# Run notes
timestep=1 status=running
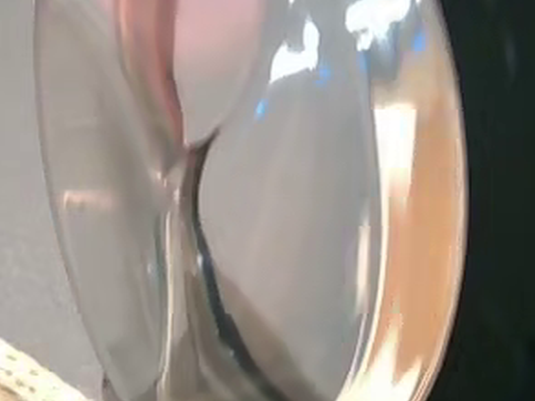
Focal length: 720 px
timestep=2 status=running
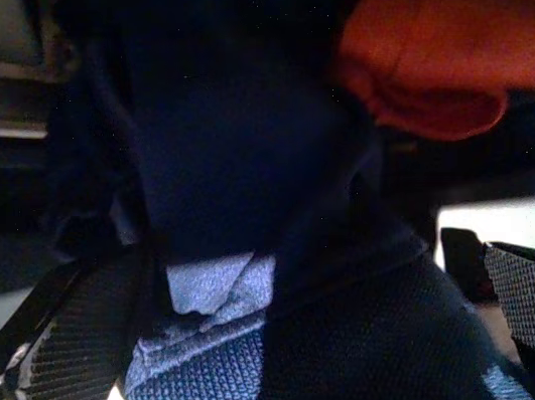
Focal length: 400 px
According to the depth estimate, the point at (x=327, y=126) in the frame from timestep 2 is 0.100 m from the camera.
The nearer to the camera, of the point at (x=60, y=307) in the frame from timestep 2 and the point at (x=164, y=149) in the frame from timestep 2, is the point at (x=60, y=307) in the frame from timestep 2.
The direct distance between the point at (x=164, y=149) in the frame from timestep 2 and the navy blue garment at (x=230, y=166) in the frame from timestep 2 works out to 0.018 m.
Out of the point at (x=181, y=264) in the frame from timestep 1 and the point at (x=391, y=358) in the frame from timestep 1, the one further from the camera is the point at (x=181, y=264) in the frame from timestep 1.
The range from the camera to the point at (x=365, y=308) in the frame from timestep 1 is 0.216 m.
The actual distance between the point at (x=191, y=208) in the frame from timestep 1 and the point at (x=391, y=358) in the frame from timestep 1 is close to 0.090 m.
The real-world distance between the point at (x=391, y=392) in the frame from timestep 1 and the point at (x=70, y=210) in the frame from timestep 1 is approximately 0.170 m.
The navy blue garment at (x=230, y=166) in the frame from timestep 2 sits 0.097 m from the camera.
